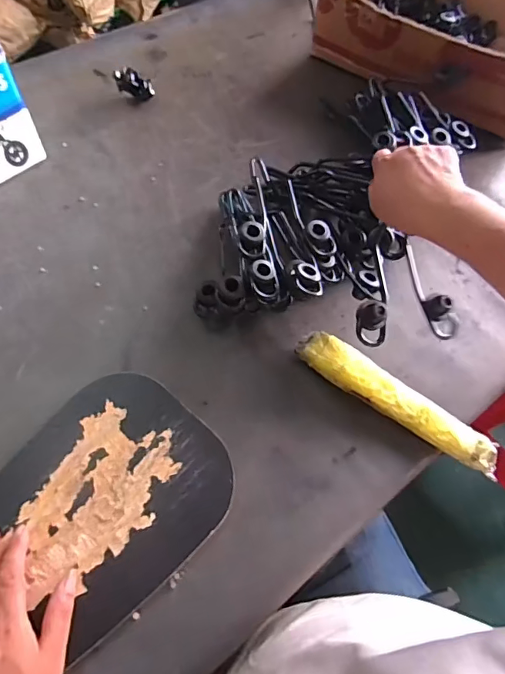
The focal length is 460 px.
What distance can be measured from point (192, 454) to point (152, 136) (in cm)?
51.7

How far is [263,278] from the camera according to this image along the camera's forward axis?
1.715 feet

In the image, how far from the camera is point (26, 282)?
24.03 inches

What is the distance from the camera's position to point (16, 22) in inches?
59.06

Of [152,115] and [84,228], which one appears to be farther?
[152,115]

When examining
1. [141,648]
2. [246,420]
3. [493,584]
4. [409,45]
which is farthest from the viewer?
[493,584]

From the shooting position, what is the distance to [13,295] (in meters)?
0.60

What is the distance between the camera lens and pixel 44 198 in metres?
0.67

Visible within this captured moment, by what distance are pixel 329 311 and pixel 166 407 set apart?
0.785ft

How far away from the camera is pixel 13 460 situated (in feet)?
1.64

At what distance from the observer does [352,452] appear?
523 millimetres

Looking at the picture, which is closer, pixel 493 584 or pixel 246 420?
pixel 246 420

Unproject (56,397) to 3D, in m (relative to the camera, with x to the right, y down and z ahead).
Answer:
(-0.224, 0.068, 0.536)

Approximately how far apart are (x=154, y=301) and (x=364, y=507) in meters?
0.35

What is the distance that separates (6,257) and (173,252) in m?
0.22

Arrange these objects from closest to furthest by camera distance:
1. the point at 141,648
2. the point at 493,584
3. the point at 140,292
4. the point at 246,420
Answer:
the point at 141,648 → the point at 246,420 → the point at 140,292 → the point at 493,584

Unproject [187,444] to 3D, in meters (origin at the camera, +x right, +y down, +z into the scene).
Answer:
(-0.071, 0.117, 0.515)

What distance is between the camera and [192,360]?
1.872ft

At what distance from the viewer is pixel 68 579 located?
1.461ft

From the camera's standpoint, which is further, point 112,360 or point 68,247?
point 68,247

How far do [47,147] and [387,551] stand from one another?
0.75 meters

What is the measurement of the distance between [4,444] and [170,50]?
733mm

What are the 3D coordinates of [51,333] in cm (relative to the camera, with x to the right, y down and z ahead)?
(-25.2, -0.5, 58.1)
